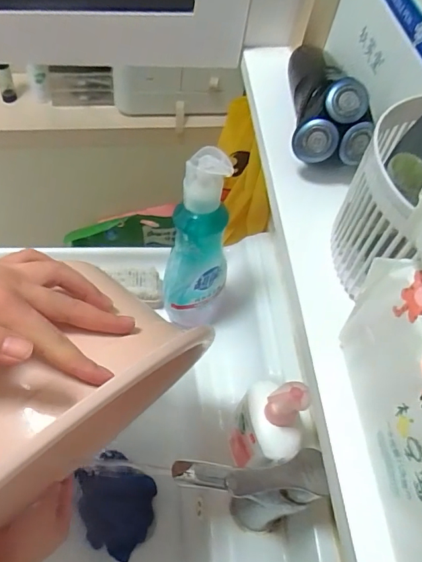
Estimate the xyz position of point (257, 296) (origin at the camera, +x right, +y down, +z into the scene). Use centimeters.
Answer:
(6.0, 2.9, 69.0)

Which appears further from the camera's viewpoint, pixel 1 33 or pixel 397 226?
pixel 1 33

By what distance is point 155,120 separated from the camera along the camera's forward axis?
0.94 m

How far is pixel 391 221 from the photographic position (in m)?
0.26

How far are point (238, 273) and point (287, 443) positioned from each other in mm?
297

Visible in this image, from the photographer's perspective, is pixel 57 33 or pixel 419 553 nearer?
pixel 419 553

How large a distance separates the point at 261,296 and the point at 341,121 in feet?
1.20

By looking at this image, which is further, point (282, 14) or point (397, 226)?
point (282, 14)

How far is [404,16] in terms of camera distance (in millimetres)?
340

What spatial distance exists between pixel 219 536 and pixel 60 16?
2.088 ft

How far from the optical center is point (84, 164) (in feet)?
3.08

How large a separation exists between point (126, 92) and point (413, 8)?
0.69 meters

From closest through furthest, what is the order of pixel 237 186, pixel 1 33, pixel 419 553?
pixel 419 553 < pixel 1 33 < pixel 237 186

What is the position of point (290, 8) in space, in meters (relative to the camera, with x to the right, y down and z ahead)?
(0.065, -0.255, 0.475)

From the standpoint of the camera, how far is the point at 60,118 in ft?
2.90

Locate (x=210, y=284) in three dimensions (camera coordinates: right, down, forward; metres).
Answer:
(-0.010, 0.010, 0.622)

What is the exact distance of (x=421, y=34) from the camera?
0.32m

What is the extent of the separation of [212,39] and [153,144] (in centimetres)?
46.8

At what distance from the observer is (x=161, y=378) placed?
1.597ft

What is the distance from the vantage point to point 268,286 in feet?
2.25

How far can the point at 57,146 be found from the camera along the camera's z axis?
89.5cm

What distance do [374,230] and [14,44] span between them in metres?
0.40

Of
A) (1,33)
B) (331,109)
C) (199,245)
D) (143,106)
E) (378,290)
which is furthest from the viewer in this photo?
(143,106)
